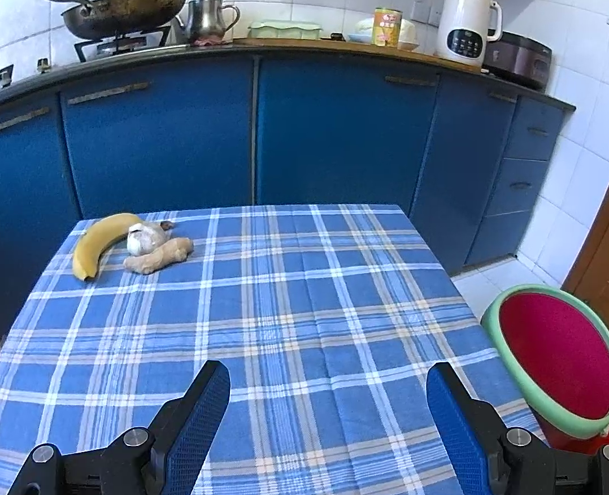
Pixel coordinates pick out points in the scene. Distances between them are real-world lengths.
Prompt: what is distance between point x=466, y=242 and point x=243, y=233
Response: 1.006 m

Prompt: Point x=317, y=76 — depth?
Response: 0.661 m

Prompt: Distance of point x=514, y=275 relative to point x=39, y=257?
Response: 1.691 m

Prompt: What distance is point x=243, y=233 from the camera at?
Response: 0.480 m

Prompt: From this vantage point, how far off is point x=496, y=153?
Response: 1.013 m

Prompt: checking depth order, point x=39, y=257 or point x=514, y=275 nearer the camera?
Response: point x=39, y=257

